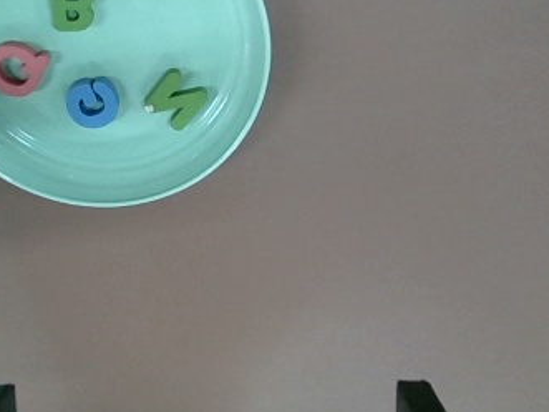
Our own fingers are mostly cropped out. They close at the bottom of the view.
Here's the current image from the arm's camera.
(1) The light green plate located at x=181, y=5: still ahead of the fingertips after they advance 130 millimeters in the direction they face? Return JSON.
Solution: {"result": true}
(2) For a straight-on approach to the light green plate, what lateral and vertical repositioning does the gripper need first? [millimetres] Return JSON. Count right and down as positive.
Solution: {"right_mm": -26, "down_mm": -123}
